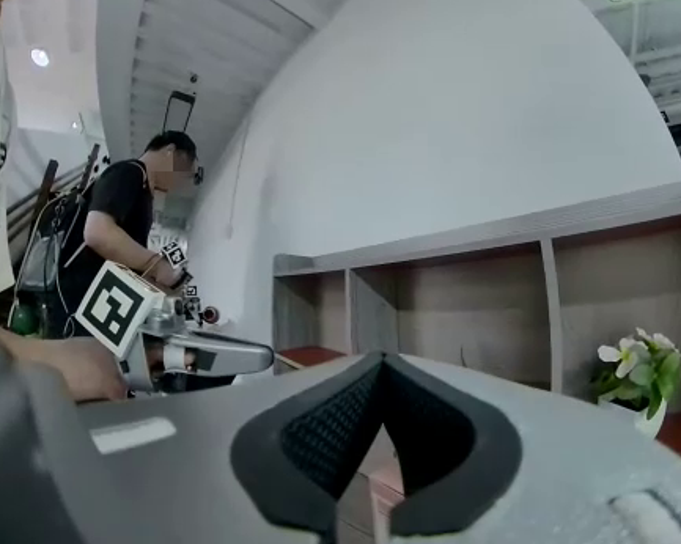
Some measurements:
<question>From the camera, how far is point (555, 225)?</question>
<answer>0.259 m</answer>
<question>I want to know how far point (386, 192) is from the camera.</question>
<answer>0.539 m</answer>
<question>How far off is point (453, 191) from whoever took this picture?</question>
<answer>0.404 m</answer>
